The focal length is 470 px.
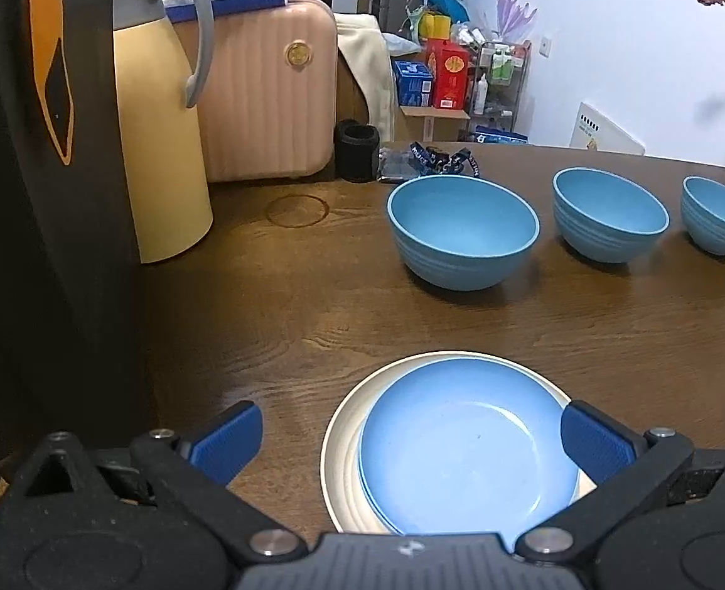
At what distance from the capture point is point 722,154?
0.954 meters

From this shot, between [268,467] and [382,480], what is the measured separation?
0.087 m

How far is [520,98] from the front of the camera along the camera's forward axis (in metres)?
2.142

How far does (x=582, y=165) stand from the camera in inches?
28.95

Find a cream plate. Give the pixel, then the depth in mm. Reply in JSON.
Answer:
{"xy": [346, 424], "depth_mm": 330}

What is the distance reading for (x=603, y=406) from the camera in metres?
0.364

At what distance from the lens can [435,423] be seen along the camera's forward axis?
1.097ft

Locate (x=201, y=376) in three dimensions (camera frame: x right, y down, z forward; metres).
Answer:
(-0.139, 0.069, 0.383)

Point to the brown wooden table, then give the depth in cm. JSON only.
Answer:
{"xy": [698, 336], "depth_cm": 42.6}

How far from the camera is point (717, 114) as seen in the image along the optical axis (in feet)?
3.091

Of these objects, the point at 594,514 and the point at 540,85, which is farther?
the point at 540,85

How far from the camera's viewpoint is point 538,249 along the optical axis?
1.759ft

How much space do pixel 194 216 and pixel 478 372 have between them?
35.4cm

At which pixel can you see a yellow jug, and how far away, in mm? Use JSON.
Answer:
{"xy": [161, 135], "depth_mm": 417}

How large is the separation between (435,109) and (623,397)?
74.63 inches

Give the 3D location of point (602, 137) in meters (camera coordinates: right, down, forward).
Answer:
(0.880, -0.592, 1.508)

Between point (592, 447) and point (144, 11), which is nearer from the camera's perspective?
point (592, 447)

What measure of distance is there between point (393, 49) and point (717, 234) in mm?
2073

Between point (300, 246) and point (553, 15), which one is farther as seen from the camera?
point (553, 15)

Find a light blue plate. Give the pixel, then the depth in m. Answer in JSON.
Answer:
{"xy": [466, 449], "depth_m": 0.322}

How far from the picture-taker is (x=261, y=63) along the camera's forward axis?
1.666 ft

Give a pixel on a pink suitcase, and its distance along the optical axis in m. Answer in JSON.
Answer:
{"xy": [271, 91], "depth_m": 0.533}

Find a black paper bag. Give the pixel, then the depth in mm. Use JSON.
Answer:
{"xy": [20, 198], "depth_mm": 155}
